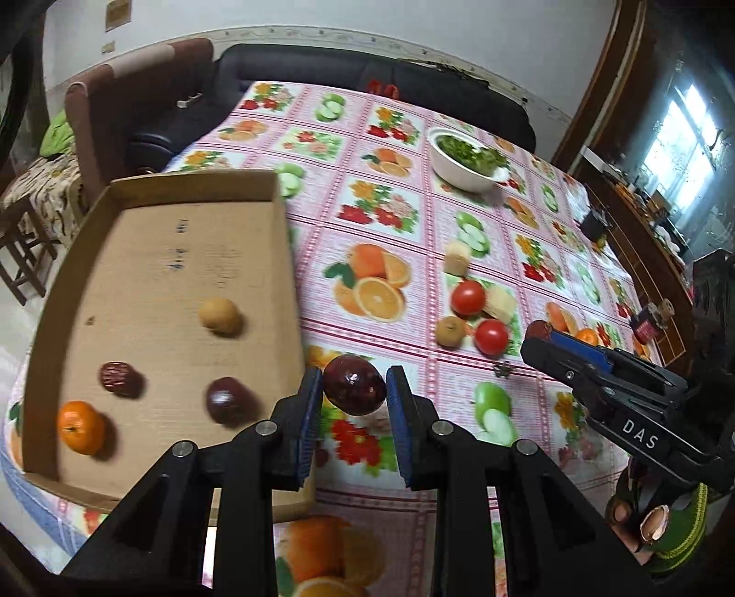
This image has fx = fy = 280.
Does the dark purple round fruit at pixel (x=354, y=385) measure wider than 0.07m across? no
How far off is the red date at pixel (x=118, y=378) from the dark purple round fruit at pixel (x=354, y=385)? 0.156m
